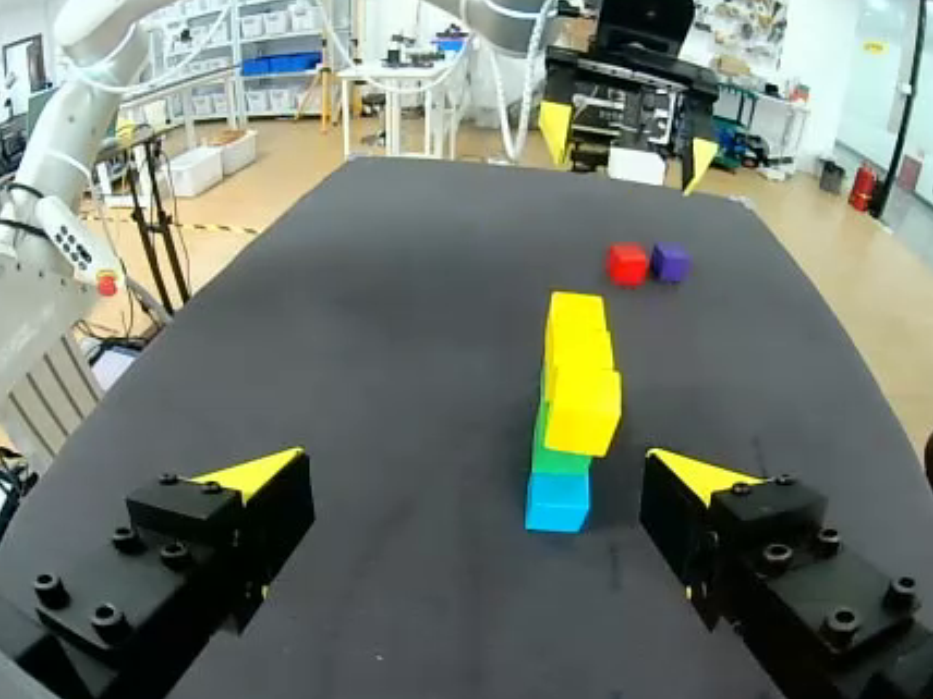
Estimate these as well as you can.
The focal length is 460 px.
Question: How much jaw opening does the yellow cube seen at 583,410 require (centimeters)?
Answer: 3.1 centimeters

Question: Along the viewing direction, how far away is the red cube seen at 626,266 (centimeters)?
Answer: 44.0 centimeters

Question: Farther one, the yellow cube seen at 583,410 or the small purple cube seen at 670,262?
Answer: the small purple cube

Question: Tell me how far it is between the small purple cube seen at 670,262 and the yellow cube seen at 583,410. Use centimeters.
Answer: 30.5 centimeters

